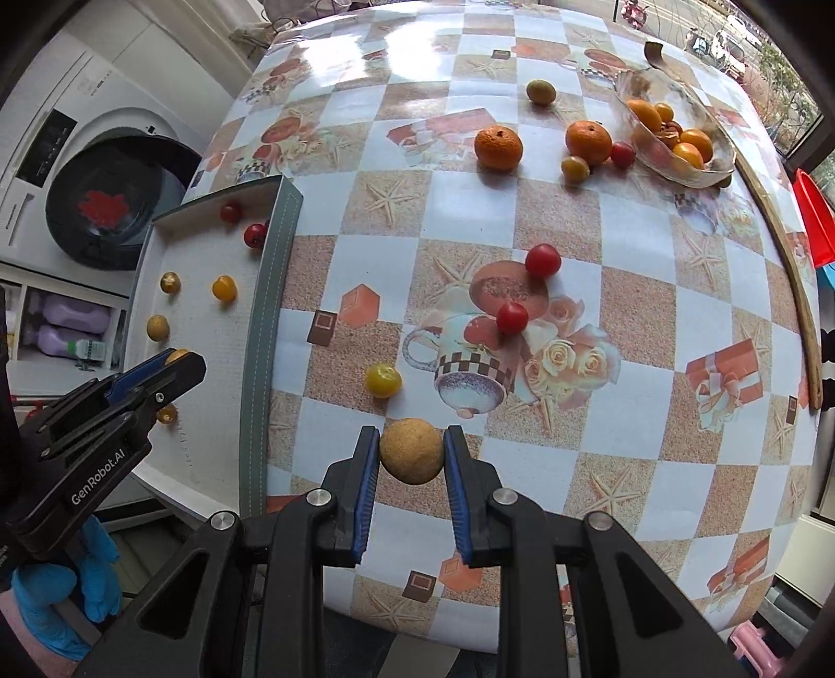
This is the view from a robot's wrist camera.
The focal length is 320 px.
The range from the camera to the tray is two hundred twenty-one millimetres.
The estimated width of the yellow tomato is twenty-three millimetres.
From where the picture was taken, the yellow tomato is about one hundred ninety-eight millimetres away.
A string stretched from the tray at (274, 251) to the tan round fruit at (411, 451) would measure one hundred ninety-two millimetres.
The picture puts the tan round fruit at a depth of one hundred seven millimetres.
